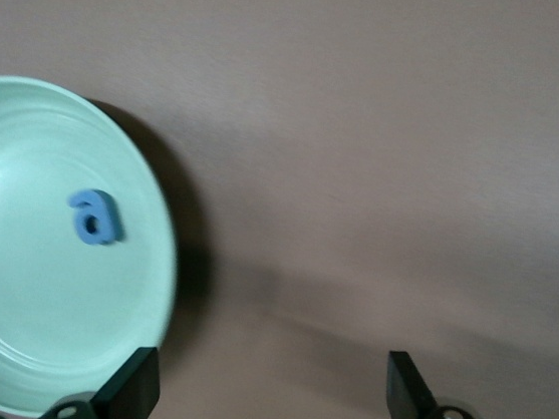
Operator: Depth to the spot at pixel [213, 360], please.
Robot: 237 millimeters
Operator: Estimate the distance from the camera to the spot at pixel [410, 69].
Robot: 201 millimeters
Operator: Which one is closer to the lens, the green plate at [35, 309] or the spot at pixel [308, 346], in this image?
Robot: the spot at pixel [308, 346]
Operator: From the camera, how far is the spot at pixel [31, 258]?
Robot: 256 millimeters
